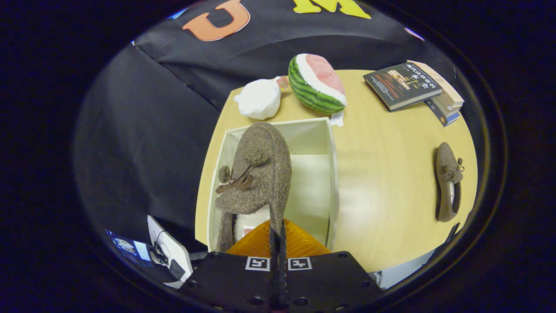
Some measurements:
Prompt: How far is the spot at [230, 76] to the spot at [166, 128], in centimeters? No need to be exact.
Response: approximately 50 cm

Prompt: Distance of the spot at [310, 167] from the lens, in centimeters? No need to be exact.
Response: approximately 33 cm

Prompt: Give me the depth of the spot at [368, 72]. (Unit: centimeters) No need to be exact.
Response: approximately 40 cm

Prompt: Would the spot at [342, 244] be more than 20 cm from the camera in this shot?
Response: yes

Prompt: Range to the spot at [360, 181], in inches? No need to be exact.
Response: approximately 11 in

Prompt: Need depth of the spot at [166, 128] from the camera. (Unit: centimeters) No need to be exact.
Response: approximately 58 cm

